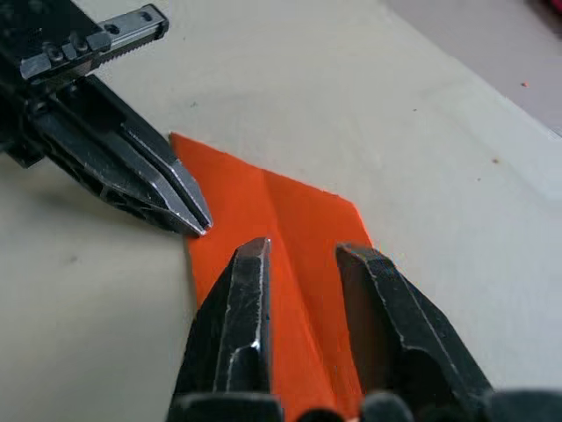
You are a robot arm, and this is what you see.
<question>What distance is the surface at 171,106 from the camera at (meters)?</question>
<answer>The camera is 0.189 meters from the surface at 171,106.</answer>
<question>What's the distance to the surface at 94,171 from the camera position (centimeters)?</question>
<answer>Depth: 12.7 centimeters.</answer>
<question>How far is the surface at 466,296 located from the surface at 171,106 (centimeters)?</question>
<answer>Around 17.6 centimeters, point to point.</answer>
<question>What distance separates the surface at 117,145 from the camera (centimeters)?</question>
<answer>13.2 centimeters from the camera.</answer>
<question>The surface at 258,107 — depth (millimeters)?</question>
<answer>Approximately 199 millimeters.</answer>
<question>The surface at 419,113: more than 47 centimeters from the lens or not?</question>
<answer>no</answer>
